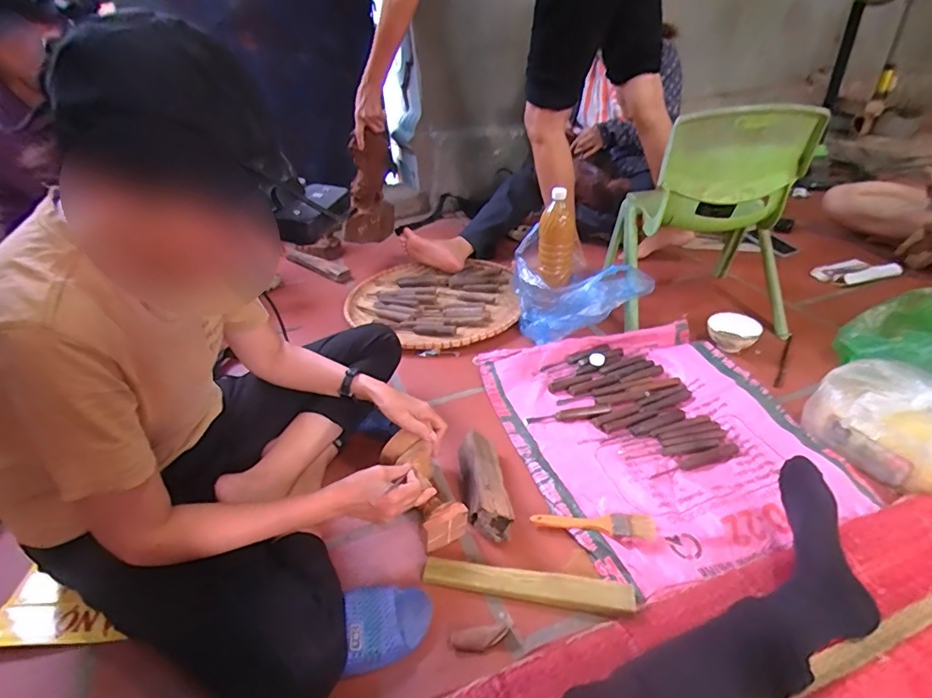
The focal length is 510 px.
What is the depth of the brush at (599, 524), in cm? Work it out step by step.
Opposite edges: (530, 519), (656, 527)
Physical span parallel to the image plane ≈ 19.0 cm
Span in pixels = √((656 − 530)² + (527 − 519)²) = 126 px
Distance = focal length × physical span / span in pixels = 510 × 19.0 / 126 = 76.9 cm
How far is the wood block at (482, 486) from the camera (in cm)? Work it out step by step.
Opposite edges: (467, 431), (499, 543)
Physical span parallel to the image plane ≈ 18.6 cm
Span in pixels = √((499 − 467)² + (543 − 431)²) = 116 px
Distance = focal length × physical span / span in pixels = 510 × 18.6 / 116 = 81.8 cm
